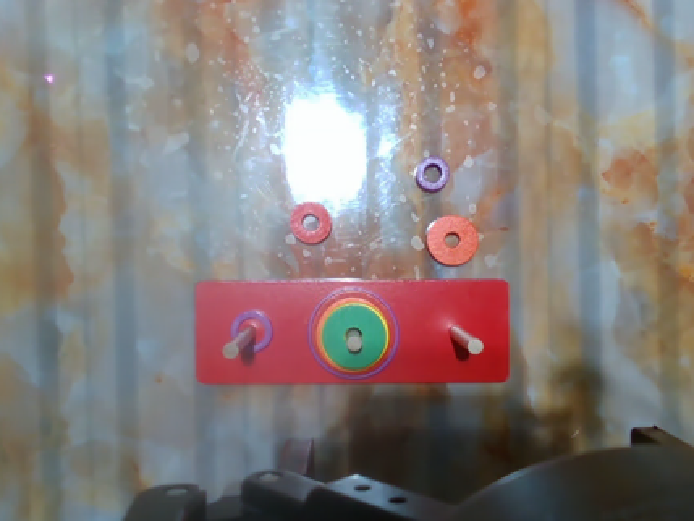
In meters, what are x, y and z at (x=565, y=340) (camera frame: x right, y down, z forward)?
(0.128, 0.047, 0.429)

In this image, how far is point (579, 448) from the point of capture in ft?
1.409

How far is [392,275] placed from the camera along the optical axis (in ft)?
1.406

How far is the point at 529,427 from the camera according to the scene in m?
0.429

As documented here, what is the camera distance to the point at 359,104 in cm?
42.7

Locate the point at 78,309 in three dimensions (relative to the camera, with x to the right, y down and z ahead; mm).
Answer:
(-157, 29, 429)

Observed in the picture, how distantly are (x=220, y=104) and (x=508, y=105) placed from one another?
6.60 inches

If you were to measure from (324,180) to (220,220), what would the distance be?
0.214 ft

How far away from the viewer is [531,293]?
1.405ft

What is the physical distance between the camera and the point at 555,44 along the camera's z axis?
16.79 inches

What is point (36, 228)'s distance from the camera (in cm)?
42.9

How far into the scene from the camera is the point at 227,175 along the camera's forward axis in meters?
0.428

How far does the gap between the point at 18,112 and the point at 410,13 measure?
0.770ft

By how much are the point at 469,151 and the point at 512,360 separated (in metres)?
0.125

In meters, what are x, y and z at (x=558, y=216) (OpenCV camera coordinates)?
(0.124, -0.026, 0.428)

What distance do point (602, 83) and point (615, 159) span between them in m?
0.045

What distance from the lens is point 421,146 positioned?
427 mm

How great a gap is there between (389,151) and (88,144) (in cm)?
17.6
